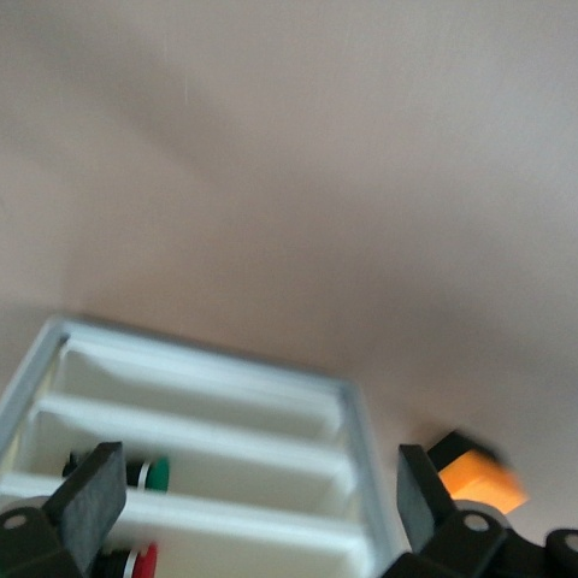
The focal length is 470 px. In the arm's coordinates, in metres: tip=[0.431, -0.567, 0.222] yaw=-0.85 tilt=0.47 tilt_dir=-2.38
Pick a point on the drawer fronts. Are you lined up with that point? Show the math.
Drawer fronts: at (202, 446)
Going straight down, the gripper lands at: (267, 215)
Error right in the image ≈ -0.058 m
Error up in the image ≈ -0.159 m
Image right, in the arm's axes = (cos(yaw), sin(yaw)) = (cos(-0.85), sin(-0.85)) = (0.660, -0.751)
Image up, in the arm's axes = (-sin(yaw), cos(yaw)) = (0.751, 0.660)
Move = error right * image right + error up * image up = -0.058 * (0.660, -0.751) + (-0.159) * (0.751, 0.660) = (-0.158, -0.061) m
Target = tip + move = (0.431, -0.567) + (-0.158, -0.061) = (0.273, -0.628) m
Distance to move = sqrt((-0.158)^2 + (-0.061)^2) = 0.169 m
Lined up (within 0.02 m)? 0.169 >= 0.02, so no
